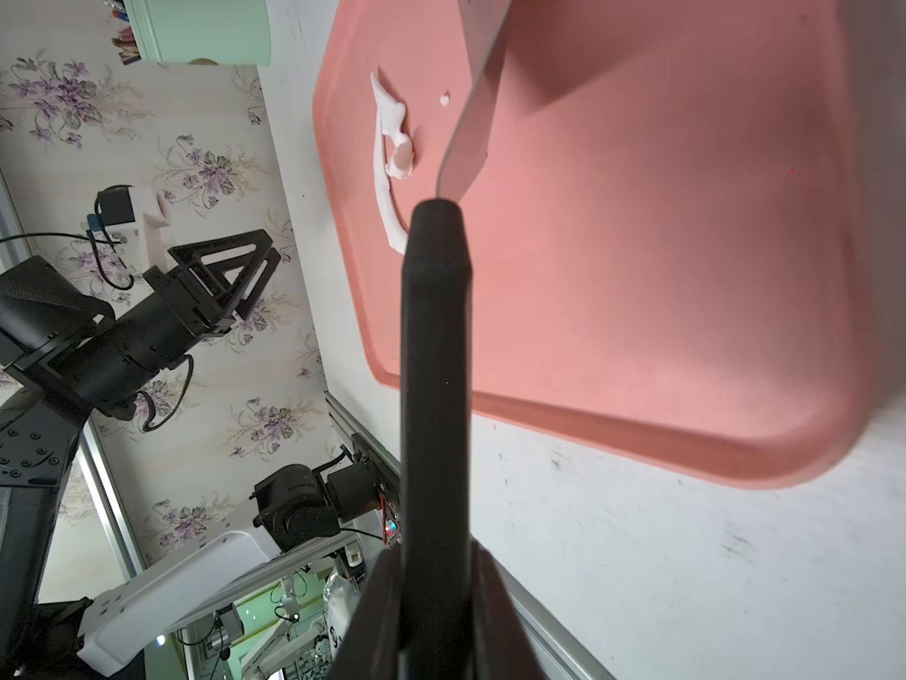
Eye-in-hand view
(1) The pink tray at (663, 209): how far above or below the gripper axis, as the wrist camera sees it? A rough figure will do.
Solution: 7 cm up.
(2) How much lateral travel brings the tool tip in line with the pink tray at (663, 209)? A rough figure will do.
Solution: Roughly 7 cm right.
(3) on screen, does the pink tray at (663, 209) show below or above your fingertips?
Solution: In the frame, the pink tray at (663, 209) is above the fingertips.
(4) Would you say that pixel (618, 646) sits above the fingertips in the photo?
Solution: No.
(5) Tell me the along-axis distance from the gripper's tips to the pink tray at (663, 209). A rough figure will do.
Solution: Approximately 7 cm.
